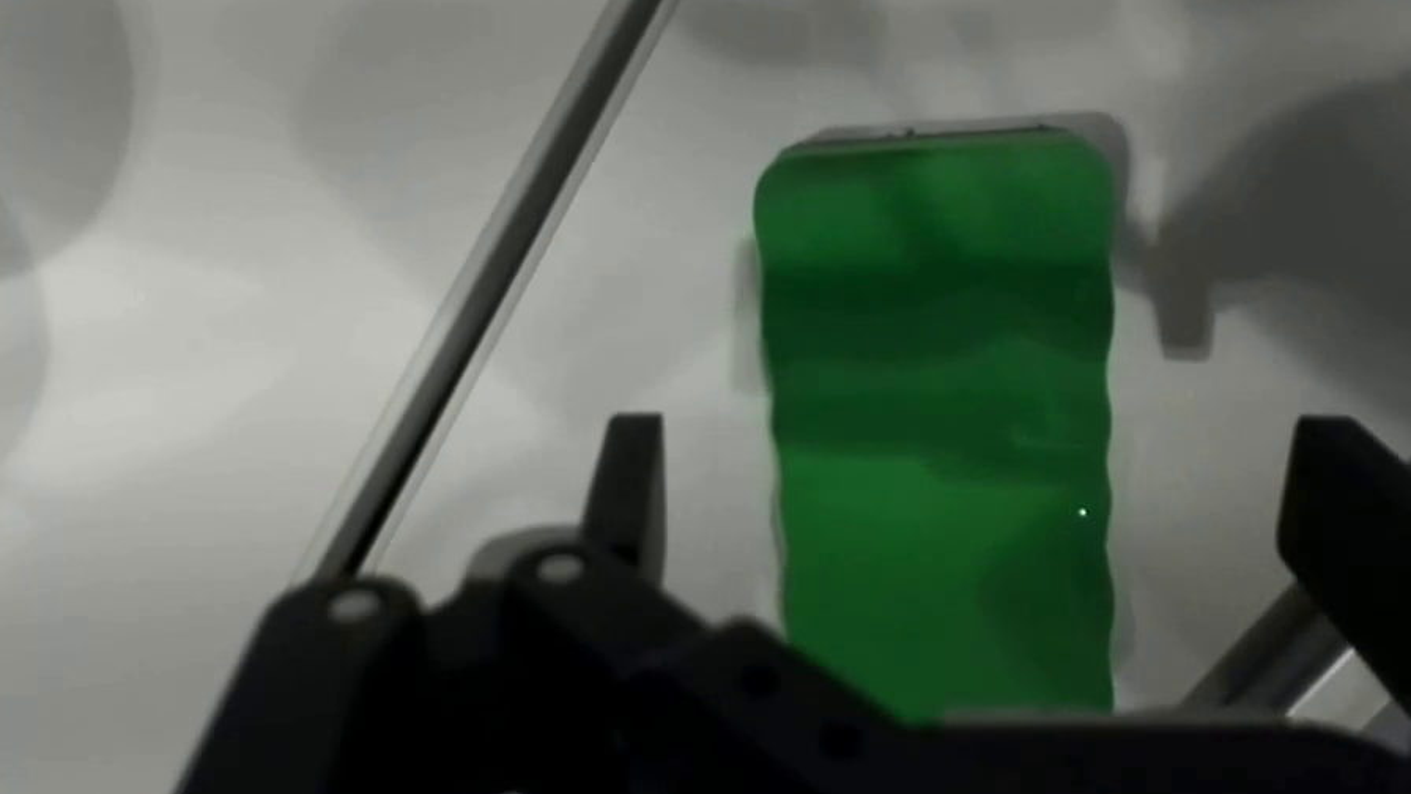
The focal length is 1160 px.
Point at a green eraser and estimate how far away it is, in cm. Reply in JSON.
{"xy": [942, 419], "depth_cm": 19.7}
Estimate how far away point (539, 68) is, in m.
0.207
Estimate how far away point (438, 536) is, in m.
0.233
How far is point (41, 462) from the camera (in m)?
0.242
